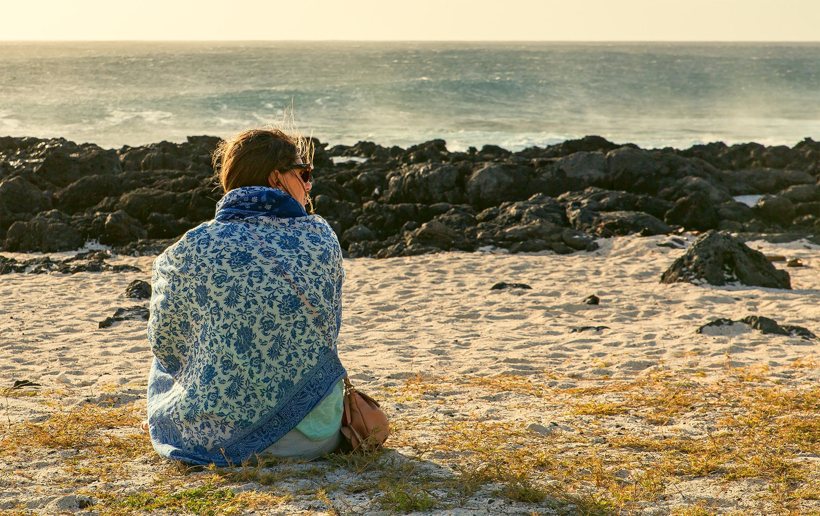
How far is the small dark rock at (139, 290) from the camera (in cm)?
795.7
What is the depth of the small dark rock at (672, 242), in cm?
1006.2
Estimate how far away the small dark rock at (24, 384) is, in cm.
476.6
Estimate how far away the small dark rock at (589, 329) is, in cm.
655.9
